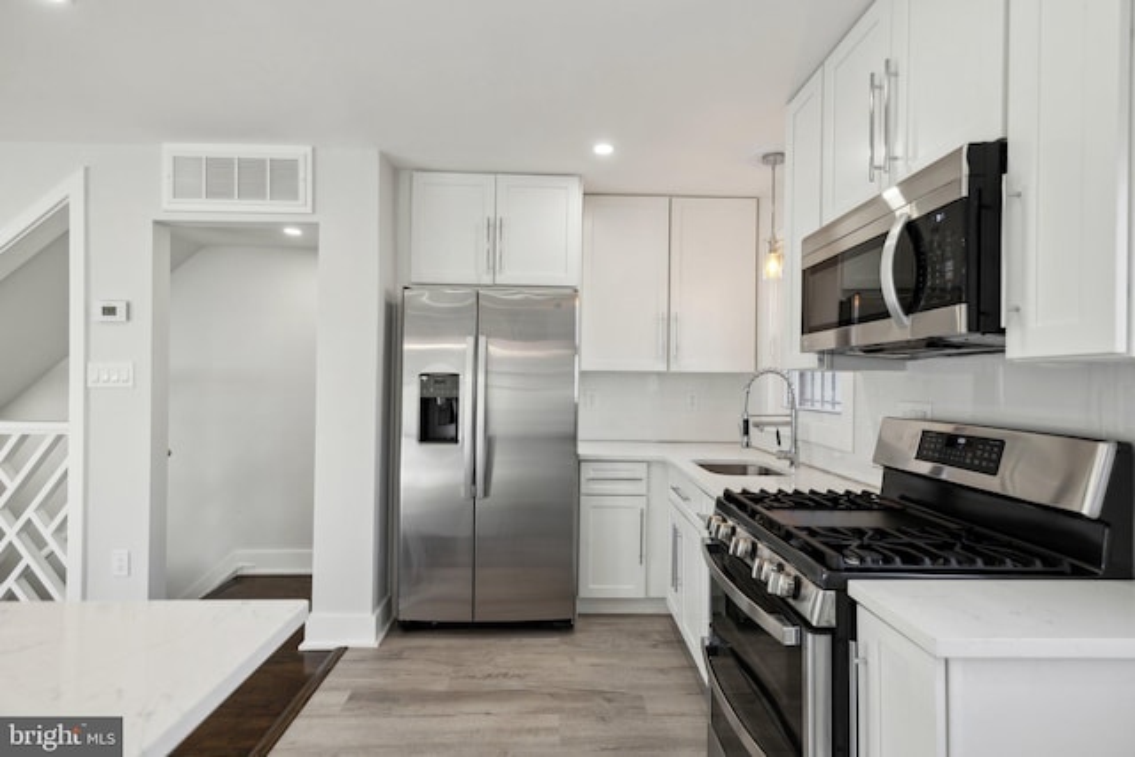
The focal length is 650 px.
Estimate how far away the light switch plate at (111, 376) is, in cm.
319.9
